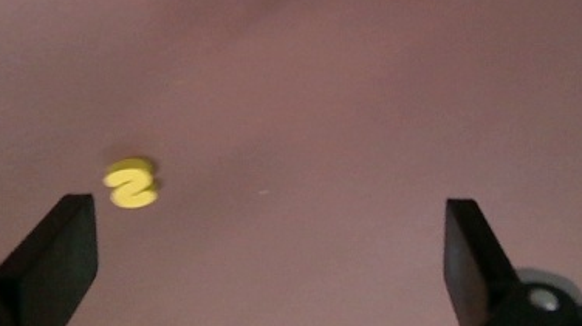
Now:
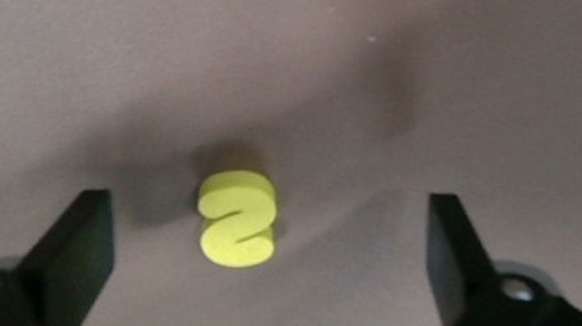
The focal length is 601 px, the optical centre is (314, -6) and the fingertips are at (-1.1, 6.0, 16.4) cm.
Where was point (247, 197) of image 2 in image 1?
[135, 173]
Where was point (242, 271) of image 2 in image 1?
[133, 210]
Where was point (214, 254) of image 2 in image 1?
[121, 203]
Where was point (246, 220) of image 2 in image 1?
[135, 184]
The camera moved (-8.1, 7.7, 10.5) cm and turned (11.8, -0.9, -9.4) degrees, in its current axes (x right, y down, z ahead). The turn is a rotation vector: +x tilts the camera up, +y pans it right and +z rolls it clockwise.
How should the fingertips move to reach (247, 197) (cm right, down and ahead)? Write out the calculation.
In image 1: (135, 173)
Lens distortion: small
Without the rotation = (135, 173) rotated by (-11.8, 0.9, 9.4) degrees = (91, 282)
Shift in x = 91 − 247 = -156 px
Pixels from centre = 91 − 314 = -223 px
Depth = (focal length × move right − pixels from centre × move ahead) / shift = (601 × (-8.1) − (-223) × 10.5) / (-156) = (-4868.1 − (-2341.5)) / (-156) = -2526.6 / (-156) = 16.2 cm
Right of the camera = (x − centre x) × depth / focal length = (247 − 314) × 16.2 / 601 = -1.8 cm
Down from the camera = (y − centre y) × depth / focal length = (197 − (-6)) × 16.2 / 601 = 5.5 cm
From the fingertips = (right, down, depth) − fingertips = (-1.8, 5.5, 16.2) − (-1.1, 6.0, 16.4) = (-0.7, -0.5, -0.2) cm
Between the fingers? yes
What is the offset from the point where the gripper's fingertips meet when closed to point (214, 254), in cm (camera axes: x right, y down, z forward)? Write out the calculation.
In image 1: (121, 203)
Lens distortion: small
Without the rotation = (121, 203) rotated by (-11.8, 0.9, 9.4) degrees = (69, 314)
Shift in x = 69 − 214 = -145 px
Pixels from centre = 69 − 314 = -245 px
Depth = (focal length × move right − pixels from centre × move ahead) / shift = (601 × (-8.1) − (-245) × 10.5) / (-145) = (-4868.1 − (-2572.5)) / (-145) = -2295.6 / (-145) = 15.8 cm
Right of the camera = (x − centre x) × depth / focal length = (214 − 314) × 15.8 / 601 = -2.6 cm
Down from the camera = (y − centre y) × depth / focal length = (254 − (-6)) × 15.8 / 601 = 6.8 cm
From the fingertips = (right, down, depth) − fingertips = (-2.6, 6.8, 15.8) − (-1.1, 6.0, 16.4) = (-1.5, 0.8, -0.6) cm
Between the fingers? yes
